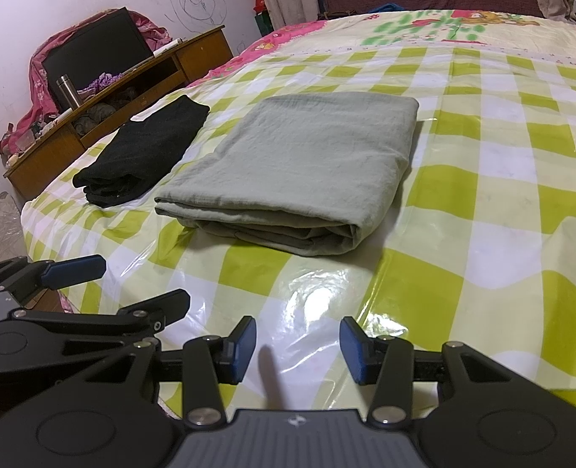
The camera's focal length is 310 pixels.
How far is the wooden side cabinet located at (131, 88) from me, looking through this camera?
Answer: Around 138.8cm.
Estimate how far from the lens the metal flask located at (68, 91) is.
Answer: That's 106.9cm.
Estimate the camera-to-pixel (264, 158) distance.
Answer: I'd estimate 29.5cm.
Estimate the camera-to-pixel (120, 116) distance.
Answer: 124.3cm.
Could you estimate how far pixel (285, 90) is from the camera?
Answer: Close to 50.2cm.
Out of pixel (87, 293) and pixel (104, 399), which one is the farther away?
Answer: The more distant is pixel (87, 293).
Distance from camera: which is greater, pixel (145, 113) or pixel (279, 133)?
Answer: The more distant is pixel (145, 113).
